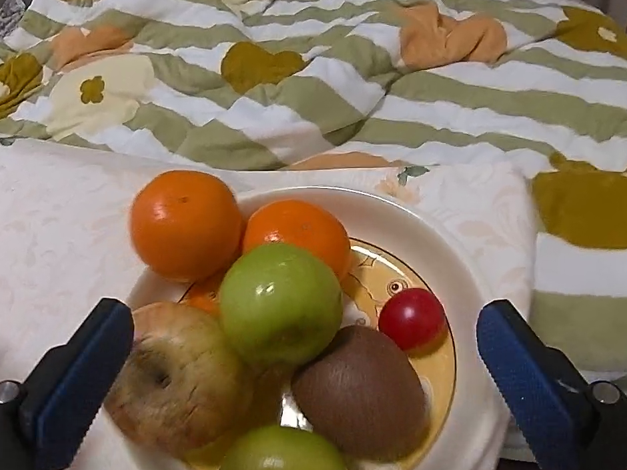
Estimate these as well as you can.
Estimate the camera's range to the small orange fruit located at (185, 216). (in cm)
18.9 centimeters
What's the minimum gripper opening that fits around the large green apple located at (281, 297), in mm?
49 millimeters
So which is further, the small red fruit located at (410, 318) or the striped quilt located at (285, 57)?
The striped quilt
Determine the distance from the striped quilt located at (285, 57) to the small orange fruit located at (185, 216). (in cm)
58.2 centimeters
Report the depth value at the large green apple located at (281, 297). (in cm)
14.7 centimeters
